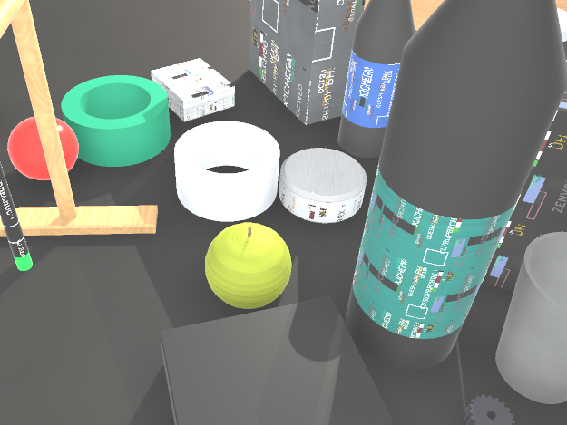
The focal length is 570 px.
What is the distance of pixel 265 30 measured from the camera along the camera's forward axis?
700 mm

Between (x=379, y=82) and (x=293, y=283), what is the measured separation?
22.8 cm

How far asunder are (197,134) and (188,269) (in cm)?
14.7

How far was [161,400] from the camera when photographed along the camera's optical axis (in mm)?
402

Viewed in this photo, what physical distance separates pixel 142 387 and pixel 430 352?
0.211 metres

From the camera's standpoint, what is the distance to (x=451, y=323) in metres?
0.405

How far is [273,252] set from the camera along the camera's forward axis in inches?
17.16

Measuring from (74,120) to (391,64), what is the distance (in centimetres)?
32.6

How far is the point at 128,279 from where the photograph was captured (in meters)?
0.482

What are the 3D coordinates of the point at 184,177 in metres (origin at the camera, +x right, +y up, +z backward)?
(-0.093, 0.033, -0.528)

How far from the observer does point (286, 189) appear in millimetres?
545

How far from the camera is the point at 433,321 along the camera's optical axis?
396 millimetres

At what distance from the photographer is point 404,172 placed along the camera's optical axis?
1.093 feet

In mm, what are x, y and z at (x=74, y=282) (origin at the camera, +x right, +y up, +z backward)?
(-177, -59, -475)

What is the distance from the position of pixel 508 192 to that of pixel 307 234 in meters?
0.239

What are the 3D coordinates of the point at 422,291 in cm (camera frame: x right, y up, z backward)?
(9.1, -5.2, -37.7)

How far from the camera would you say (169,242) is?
0.518 m
